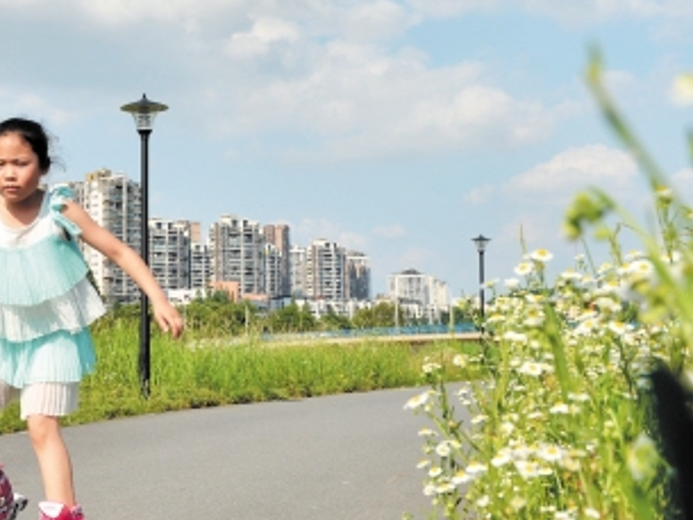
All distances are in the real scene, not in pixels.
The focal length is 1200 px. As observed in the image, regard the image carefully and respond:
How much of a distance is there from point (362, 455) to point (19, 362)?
4.99 metres

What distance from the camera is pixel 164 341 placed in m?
17.6

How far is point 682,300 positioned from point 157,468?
25.4 ft

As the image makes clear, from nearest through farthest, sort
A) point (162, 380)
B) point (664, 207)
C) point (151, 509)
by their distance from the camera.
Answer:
point (664, 207)
point (151, 509)
point (162, 380)

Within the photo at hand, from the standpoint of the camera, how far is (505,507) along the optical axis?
3.35m

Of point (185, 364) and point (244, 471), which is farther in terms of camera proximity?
point (185, 364)

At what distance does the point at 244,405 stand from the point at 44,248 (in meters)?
10.7

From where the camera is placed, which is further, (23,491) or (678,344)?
(23,491)

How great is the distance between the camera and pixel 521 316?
3.77 m

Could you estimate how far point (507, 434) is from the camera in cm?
349

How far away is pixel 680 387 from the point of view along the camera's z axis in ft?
3.87

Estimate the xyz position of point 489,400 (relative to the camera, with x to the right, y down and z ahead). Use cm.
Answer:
(51, 52, 473)

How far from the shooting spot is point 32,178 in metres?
5.02

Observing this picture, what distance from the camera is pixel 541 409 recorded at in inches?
157

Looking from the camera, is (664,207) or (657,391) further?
(664,207)

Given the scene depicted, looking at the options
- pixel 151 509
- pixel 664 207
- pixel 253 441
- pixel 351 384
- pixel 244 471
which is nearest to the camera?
pixel 664 207

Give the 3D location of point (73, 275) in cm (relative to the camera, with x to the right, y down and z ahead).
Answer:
(-115, 8, 501)

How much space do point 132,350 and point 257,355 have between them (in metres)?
3.04

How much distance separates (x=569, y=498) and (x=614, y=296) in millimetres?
872

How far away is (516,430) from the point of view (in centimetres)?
391

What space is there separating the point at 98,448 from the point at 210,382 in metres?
6.75

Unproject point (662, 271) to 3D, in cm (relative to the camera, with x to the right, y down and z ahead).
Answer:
(27, 1, 110)

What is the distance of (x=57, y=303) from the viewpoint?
16.5 ft
